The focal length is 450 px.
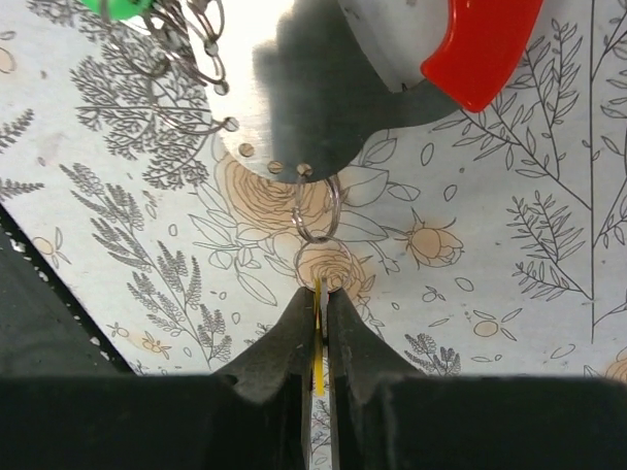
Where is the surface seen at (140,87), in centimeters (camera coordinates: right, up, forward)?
(-5.1, 4.4, 13.4)

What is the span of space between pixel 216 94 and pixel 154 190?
0.047m

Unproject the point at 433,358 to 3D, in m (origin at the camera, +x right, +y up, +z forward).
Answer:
(0.051, -0.052, 0.187)

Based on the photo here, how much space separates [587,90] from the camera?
0.117 meters

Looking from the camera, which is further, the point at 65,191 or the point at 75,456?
the point at 65,191

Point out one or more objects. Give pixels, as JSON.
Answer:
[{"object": "thin yellow key", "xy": [319, 375]}]

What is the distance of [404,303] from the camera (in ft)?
0.561

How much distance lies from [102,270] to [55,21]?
3.72 inches

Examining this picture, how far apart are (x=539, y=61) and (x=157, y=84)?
0.349ft

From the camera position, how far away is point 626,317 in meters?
0.161

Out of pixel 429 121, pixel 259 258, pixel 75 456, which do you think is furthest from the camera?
pixel 259 258

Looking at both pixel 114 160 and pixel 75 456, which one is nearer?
pixel 75 456

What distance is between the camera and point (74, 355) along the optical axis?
21.7 cm

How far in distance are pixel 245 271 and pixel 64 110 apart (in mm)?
81

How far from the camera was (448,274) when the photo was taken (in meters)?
0.160

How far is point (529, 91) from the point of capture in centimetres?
11.9

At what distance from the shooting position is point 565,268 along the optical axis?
151mm

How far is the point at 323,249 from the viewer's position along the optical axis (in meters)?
0.161
